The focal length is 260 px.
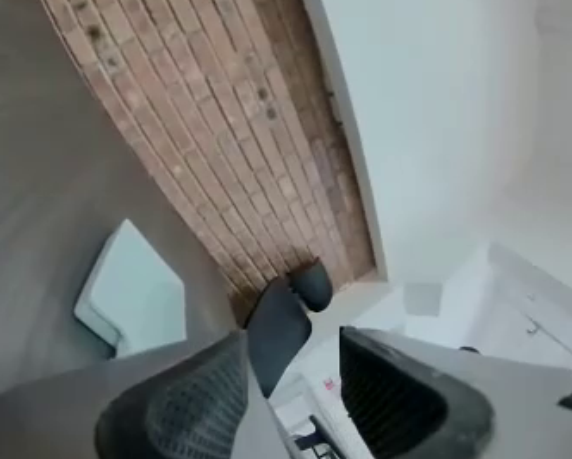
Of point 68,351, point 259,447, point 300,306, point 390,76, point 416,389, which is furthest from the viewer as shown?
point 300,306

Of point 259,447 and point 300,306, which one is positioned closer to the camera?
point 259,447

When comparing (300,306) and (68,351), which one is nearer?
(68,351)

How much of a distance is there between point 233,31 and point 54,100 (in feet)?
1.693

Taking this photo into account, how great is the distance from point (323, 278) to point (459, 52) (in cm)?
116.3

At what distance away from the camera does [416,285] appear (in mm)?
1345

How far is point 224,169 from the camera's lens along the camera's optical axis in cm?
83.5

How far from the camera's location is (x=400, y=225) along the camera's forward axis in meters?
1.163

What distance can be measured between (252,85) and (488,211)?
5.559ft

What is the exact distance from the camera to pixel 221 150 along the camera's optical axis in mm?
798

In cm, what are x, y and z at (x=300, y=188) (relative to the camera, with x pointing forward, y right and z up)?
(99.6, 5.7, 15.7)

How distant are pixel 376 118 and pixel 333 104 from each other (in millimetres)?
165

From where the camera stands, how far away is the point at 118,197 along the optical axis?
0.471 metres

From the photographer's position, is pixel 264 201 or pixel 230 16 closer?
pixel 230 16

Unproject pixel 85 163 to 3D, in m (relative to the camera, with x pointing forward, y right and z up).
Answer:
(0.397, -0.368, 0.115)

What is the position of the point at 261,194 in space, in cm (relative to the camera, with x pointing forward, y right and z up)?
(93.8, -9.2, 12.9)

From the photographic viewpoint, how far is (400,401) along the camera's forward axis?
0.233ft

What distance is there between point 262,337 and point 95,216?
2.612 feet

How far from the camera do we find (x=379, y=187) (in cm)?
98.3

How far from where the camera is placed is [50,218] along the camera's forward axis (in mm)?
257

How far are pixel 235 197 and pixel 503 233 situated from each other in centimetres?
160.8

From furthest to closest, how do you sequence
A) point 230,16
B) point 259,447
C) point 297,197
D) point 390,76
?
point 297,197 > point 390,76 > point 230,16 > point 259,447

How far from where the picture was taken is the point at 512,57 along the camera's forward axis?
0.971 m
